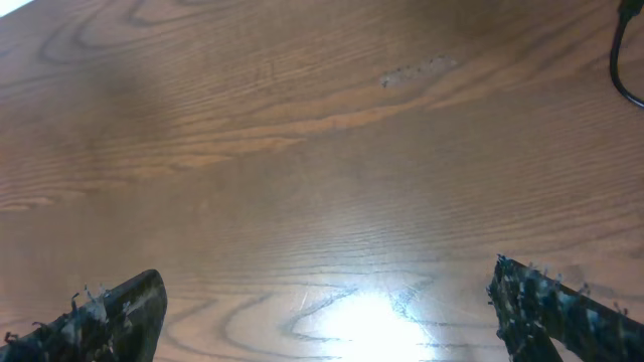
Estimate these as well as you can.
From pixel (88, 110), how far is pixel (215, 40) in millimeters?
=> 248 millimeters
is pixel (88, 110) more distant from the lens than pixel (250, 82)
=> yes
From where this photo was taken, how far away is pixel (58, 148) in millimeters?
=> 529 millimeters
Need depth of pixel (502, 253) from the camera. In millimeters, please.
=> 329 millimeters
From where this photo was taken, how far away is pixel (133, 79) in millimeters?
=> 482 millimeters
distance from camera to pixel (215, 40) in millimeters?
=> 438 millimeters
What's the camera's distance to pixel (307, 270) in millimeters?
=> 394 millimeters
